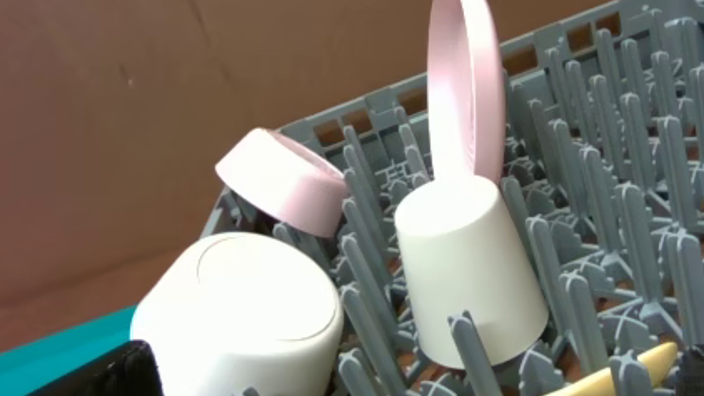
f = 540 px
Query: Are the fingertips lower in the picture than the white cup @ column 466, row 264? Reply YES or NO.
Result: YES.
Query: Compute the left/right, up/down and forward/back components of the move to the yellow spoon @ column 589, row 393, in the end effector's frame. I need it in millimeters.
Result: right by 79, down by 123, forward by 112
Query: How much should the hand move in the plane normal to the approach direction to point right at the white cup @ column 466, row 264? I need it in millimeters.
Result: right by 24, down by 82
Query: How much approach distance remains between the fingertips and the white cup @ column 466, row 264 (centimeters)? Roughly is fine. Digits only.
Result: 15
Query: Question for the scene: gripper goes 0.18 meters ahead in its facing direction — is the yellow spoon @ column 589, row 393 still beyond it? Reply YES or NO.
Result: NO.
